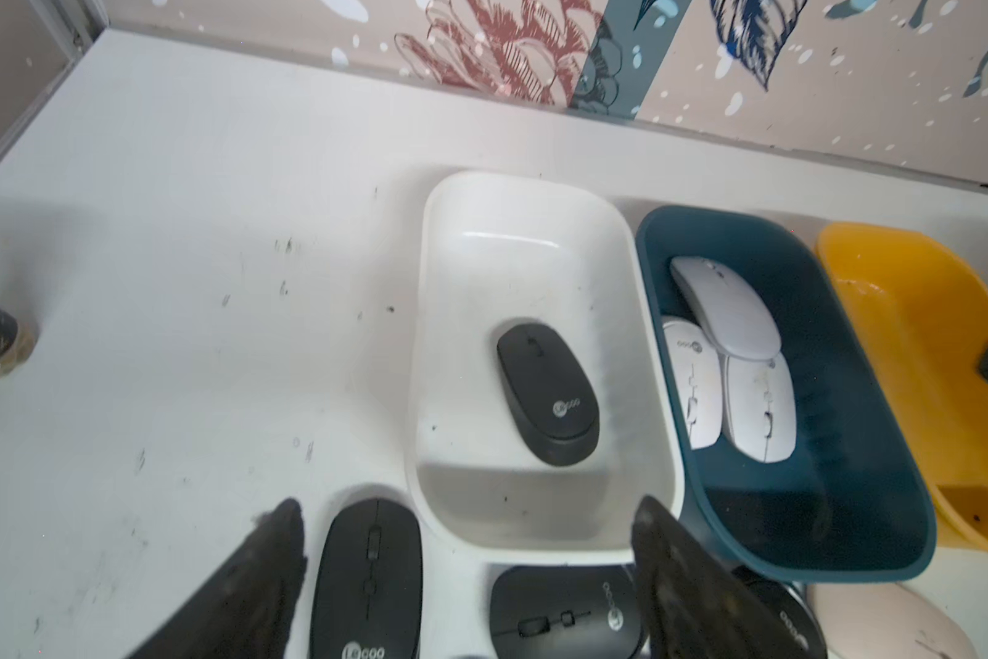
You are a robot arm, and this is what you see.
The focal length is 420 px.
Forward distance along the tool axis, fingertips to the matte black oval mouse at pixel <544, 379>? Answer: Around 16.7 cm
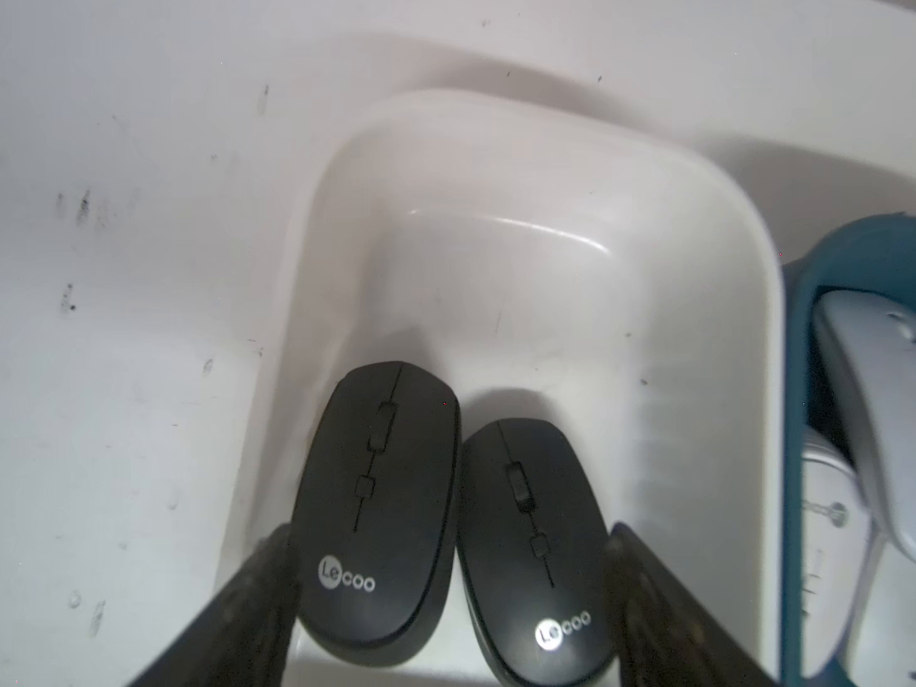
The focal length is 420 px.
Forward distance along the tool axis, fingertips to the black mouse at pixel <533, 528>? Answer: Around 4.4 cm
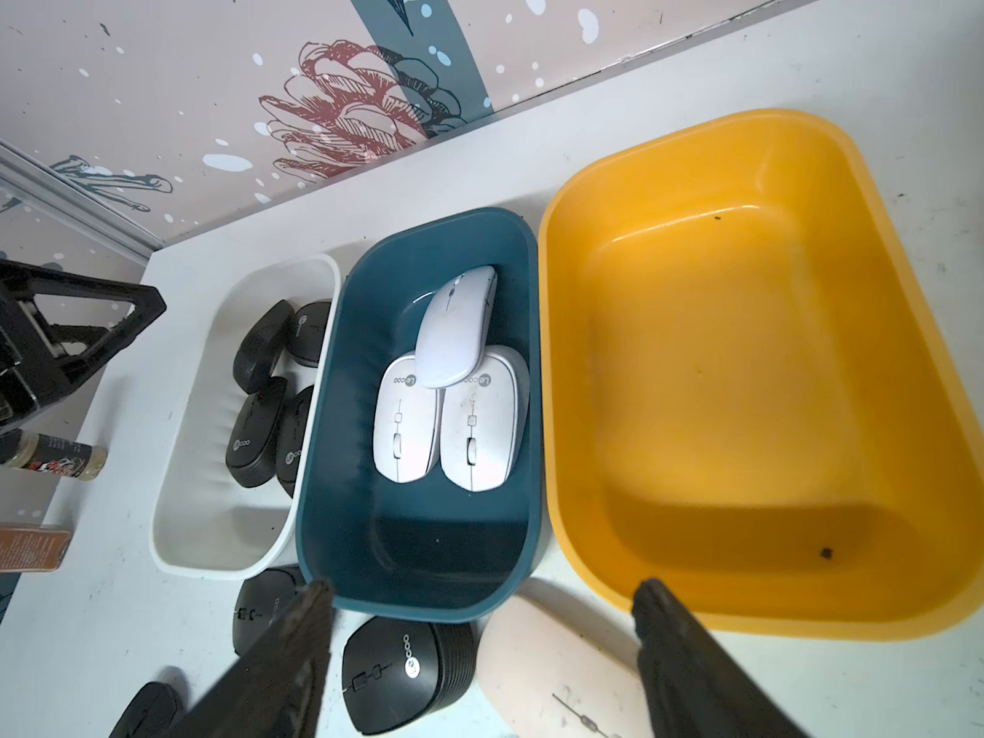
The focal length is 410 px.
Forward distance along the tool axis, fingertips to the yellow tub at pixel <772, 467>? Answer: Around 11.8 cm
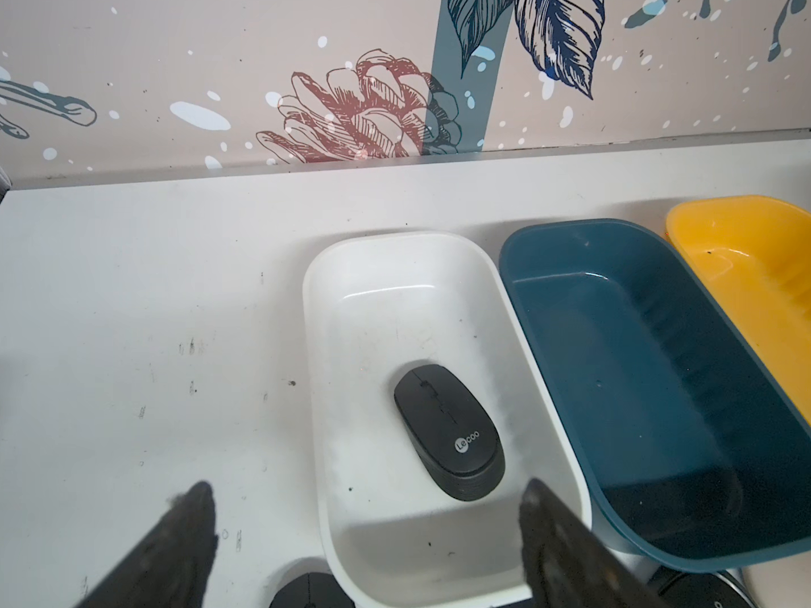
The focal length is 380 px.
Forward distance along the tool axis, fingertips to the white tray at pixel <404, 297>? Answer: Around 26.6 cm
